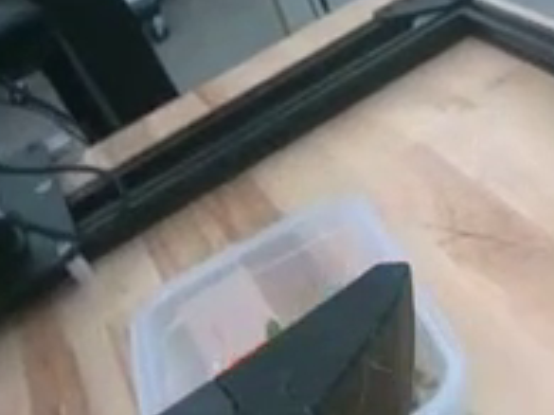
viewer distance to the surface at x=44, y=41 (centimetres) = 104.5
the surface at x=129, y=69 depth estimate (centimetres) = 108.9
range to the surface at x=333, y=66 (centimetres) = 69.0
